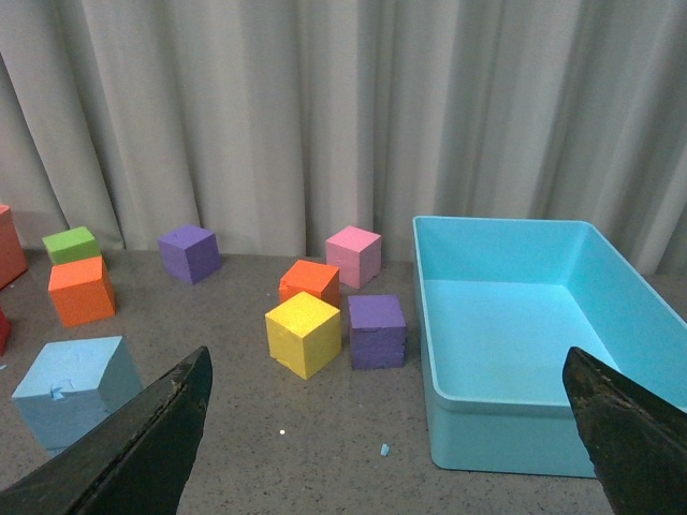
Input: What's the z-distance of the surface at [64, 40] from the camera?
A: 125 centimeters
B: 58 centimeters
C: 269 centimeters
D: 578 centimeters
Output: B: 58 centimeters
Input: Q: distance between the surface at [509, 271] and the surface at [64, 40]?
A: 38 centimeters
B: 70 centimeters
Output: B: 70 centimeters
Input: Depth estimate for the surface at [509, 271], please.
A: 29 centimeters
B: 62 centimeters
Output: B: 62 centimeters
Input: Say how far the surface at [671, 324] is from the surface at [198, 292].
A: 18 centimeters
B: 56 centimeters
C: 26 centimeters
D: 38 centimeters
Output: B: 56 centimeters
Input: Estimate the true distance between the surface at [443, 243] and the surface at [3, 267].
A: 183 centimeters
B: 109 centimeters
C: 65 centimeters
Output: C: 65 centimeters
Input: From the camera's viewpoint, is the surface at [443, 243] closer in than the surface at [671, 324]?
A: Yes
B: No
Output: B: No
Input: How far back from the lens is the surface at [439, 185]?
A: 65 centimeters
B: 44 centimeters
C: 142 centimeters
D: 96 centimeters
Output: A: 65 centimeters
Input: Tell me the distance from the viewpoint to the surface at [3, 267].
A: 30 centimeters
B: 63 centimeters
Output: B: 63 centimeters
